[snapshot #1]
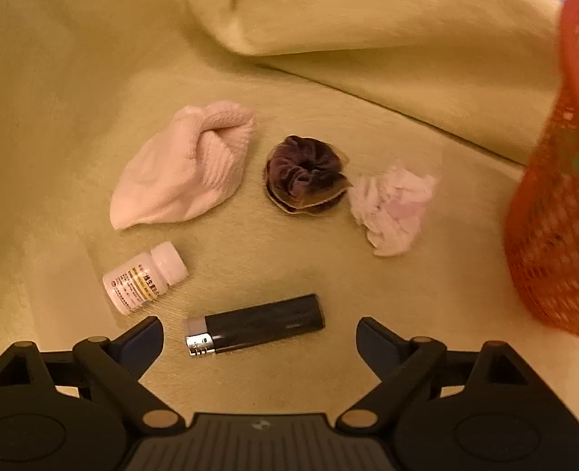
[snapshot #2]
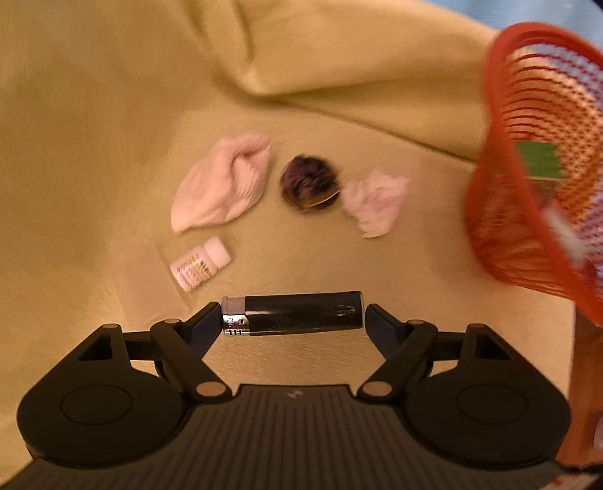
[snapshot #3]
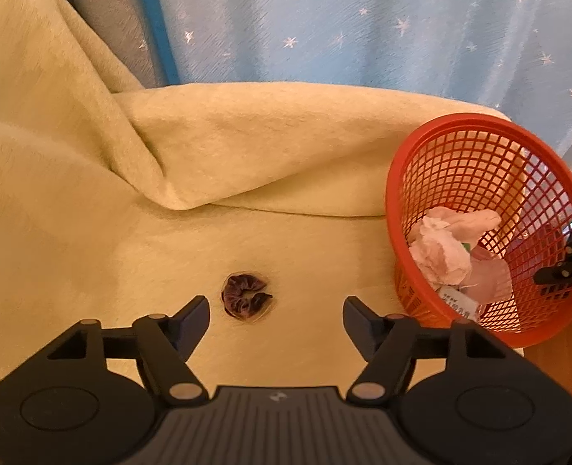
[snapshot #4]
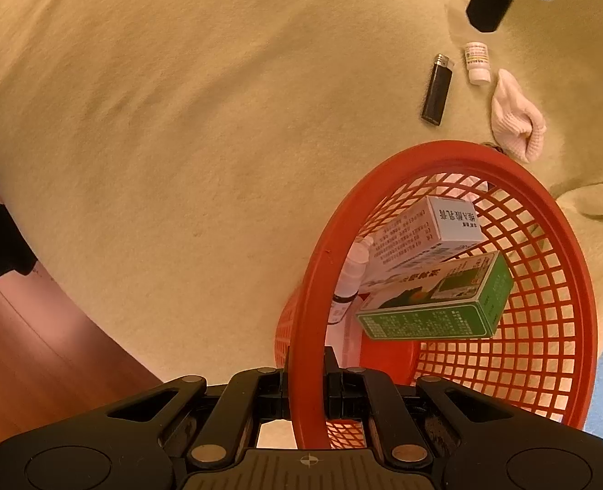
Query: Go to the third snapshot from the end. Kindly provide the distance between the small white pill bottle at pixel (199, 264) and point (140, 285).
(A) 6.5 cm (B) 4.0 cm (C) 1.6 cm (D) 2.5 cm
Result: A
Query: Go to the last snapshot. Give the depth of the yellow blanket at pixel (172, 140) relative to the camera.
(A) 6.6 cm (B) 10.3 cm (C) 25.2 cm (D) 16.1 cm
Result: C
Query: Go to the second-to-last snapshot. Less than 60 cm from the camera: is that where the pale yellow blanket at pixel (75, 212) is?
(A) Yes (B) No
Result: A
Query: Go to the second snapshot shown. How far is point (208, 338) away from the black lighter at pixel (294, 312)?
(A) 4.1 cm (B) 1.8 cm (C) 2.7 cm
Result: A
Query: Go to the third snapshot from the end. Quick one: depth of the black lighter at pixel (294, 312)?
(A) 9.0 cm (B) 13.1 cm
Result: B
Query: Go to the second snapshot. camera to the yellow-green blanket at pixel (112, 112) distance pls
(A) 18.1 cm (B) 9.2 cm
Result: A
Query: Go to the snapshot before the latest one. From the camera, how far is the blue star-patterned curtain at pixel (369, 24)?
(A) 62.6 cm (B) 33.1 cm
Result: B
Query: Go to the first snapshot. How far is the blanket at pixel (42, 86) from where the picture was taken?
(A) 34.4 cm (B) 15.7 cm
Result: B
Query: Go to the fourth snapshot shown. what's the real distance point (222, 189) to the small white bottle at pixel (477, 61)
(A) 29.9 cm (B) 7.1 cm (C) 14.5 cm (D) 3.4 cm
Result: A
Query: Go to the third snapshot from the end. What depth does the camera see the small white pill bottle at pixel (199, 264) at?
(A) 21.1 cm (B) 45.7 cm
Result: A
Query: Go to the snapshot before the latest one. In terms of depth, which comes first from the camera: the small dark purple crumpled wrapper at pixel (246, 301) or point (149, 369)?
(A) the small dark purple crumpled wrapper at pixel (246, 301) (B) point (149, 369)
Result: B
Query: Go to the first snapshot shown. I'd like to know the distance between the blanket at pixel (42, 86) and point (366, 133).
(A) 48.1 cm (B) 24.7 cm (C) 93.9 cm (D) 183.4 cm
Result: B
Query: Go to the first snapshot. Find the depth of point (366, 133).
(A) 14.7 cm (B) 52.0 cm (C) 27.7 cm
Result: C
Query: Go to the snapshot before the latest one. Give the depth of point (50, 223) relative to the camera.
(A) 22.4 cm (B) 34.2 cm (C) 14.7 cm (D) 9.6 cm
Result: A
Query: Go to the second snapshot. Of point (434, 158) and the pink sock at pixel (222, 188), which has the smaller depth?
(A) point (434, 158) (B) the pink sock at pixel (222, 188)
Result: B
